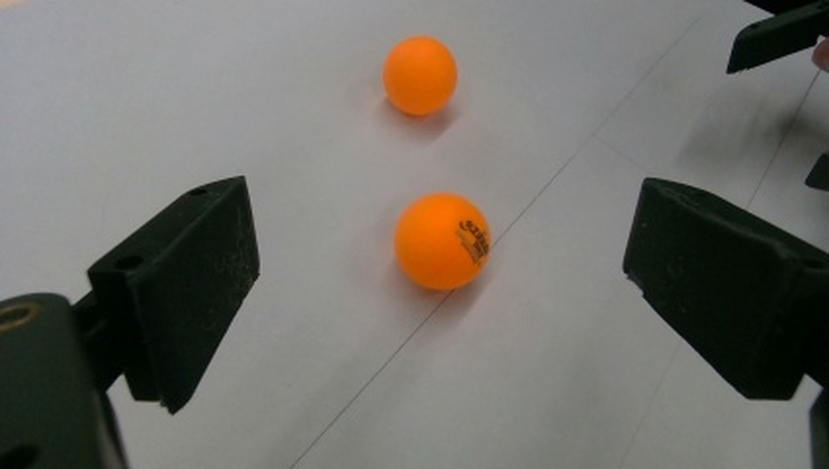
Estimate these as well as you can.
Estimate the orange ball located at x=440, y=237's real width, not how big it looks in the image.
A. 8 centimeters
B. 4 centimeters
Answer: B
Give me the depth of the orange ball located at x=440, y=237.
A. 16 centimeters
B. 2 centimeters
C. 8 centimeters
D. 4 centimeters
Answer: A
